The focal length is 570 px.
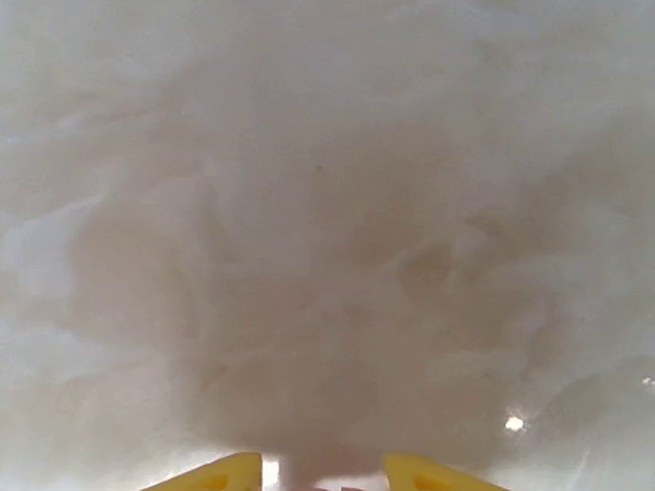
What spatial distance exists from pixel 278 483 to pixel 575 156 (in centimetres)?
7.4

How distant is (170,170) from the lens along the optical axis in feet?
0.299

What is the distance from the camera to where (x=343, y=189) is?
90 millimetres

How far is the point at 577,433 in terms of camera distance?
96 mm

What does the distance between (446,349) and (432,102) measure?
0.130ft

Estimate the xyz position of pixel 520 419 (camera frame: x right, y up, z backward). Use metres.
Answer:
(0.033, -0.030, -0.096)

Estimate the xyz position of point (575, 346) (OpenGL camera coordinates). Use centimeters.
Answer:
(4.1, -1.7, -9.3)

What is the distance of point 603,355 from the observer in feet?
0.306

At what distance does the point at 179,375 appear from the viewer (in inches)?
3.86

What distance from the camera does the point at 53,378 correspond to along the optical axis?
100 millimetres

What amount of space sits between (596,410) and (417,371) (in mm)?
31

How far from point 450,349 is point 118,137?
0.064 meters

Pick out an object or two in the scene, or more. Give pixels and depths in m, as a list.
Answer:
- tabletop (320, 130): 0.089 m

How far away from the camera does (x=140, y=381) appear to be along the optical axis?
0.099 metres

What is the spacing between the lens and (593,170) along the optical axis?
0.088 meters
